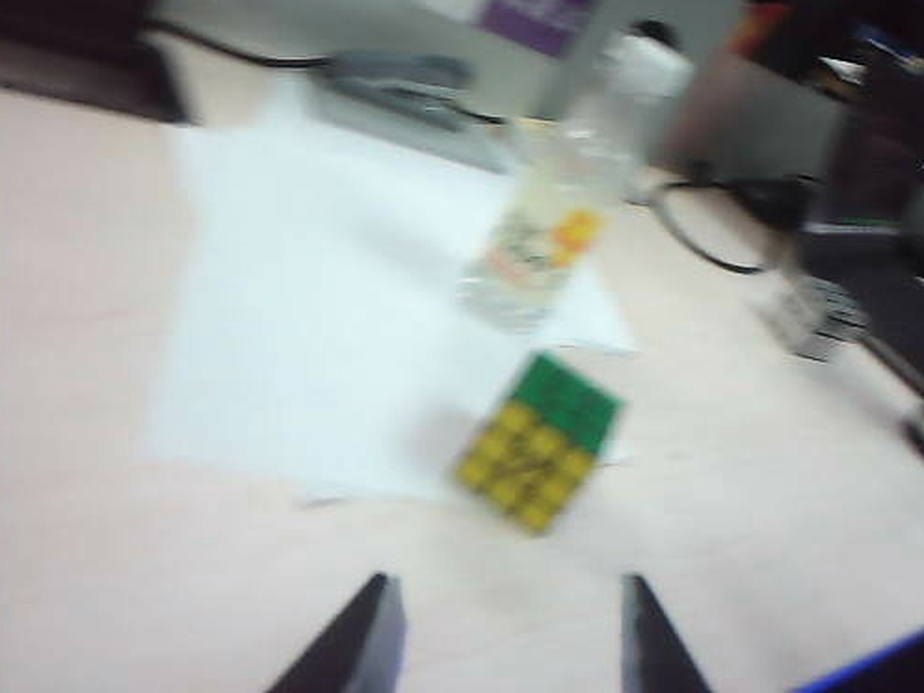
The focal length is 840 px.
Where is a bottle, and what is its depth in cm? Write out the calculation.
Pixel: (580, 173)
Edges: (492, 320), (656, 43)
Span in the image = √((656 - 492)² + (320 - 43)²) = 322 px
True span ≈ 20.5 cm
Depth = focal length · true span / span in the image = 840 · 20.5 / 322 = 53.5 cm
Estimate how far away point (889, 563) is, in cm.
58.7
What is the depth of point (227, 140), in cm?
56.8
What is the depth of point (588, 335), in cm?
61.8
